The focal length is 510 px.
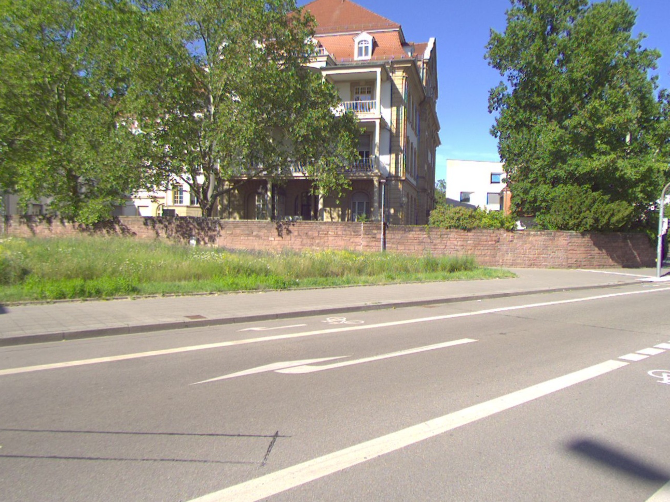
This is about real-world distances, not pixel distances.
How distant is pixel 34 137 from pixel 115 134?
48.0ft

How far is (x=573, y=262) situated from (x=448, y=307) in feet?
74.4

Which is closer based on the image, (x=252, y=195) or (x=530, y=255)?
(x=530, y=255)

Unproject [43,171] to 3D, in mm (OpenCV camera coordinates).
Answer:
(-20410, -5365, 35879)

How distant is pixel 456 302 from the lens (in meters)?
13.9

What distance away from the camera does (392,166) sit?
138ft

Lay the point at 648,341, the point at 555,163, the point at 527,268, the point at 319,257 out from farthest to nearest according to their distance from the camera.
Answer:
the point at 555,163 > the point at 527,268 > the point at 319,257 > the point at 648,341

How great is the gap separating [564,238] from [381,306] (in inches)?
911

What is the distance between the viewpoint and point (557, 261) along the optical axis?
104ft

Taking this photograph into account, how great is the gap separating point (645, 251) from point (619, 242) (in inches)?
139

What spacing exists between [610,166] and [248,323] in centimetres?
2845

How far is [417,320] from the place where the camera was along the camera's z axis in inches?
412

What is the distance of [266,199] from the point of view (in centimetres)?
4252

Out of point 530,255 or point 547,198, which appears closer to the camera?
point 530,255

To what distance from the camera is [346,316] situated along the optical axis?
10.9 m

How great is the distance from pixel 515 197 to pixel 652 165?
25.7 m

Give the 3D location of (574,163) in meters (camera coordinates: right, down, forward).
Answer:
(15.15, -5.33, 32.59)

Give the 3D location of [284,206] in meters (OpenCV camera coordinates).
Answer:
(-4.30, -3.64, 44.19)

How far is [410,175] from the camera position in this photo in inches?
1849

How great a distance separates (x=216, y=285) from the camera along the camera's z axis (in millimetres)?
13292

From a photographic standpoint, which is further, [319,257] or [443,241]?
[443,241]

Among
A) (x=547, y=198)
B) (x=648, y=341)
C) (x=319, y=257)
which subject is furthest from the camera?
(x=547, y=198)

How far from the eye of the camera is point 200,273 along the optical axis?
48.0 feet
